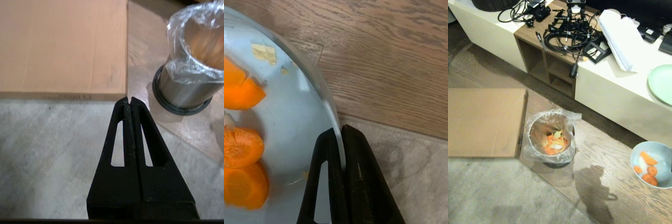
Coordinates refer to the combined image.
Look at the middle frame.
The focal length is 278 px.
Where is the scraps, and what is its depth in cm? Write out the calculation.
Position in the image: (231, 133)
Edges: (236, 168), (241, 128)
Size in pixels = √((241 - 236)² + (168 - 128)²) = 40 px
True size ≈ 2.1 cm
Distance = focal length × true size / size in pixels = 278 × 2.1 / 40 = 14.6 cm
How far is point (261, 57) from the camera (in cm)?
12.7
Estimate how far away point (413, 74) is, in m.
0.621
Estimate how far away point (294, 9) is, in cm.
53.7
